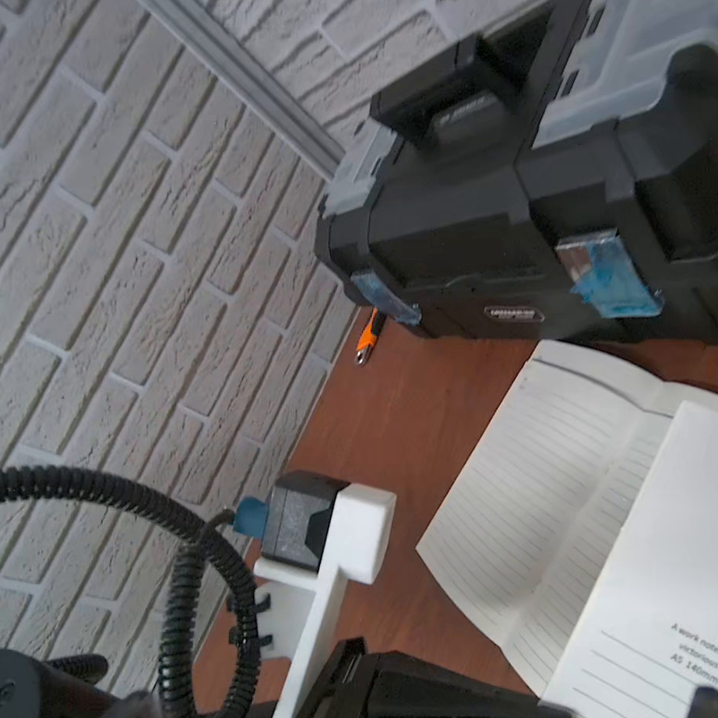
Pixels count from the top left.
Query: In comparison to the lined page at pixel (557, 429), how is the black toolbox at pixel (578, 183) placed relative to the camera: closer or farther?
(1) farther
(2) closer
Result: 2
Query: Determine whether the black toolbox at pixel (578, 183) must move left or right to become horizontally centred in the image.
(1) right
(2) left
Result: 2
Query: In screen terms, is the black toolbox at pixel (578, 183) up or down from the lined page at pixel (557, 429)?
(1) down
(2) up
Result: 2
